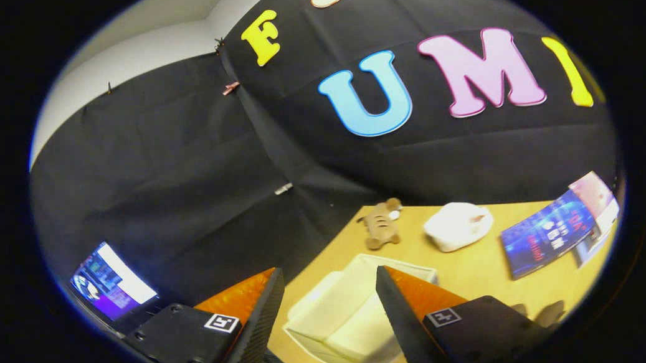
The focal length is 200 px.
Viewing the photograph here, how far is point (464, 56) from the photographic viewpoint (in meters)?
0.37

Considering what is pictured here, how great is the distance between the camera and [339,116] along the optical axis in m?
0.78

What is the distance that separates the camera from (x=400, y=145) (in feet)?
2.26

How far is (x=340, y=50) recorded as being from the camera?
599 mm

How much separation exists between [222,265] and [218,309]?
3.241 ft

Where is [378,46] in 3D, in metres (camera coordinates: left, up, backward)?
(-0.176, 0.512, -0.511)

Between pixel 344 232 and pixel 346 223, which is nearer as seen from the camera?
pixel 344 232

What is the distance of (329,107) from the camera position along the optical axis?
0.78 m

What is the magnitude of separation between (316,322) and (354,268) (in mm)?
177

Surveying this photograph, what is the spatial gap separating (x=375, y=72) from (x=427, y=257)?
68.5 cm

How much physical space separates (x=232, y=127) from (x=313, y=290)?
1.01m

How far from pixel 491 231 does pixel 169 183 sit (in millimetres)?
1311

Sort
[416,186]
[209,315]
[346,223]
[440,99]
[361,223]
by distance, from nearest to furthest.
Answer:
[209,315] < [440,99] < [416,186] < [361,223] < [346,223]

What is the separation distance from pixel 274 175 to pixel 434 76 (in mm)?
931

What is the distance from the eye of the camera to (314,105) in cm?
82.4

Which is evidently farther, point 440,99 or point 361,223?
point 361,223

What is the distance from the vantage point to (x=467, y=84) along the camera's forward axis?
1.377 ft

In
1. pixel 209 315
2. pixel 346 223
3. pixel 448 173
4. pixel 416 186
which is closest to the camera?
pixel 209 315

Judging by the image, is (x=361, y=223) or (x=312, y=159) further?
(x=312, y=159)

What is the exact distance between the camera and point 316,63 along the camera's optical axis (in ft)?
2.26

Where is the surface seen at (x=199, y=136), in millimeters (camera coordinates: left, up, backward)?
(663, 281, -933)

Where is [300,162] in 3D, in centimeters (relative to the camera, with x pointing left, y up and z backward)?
(11.7, 11.6, -106.0)

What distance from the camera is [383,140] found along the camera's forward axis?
0.72 meters
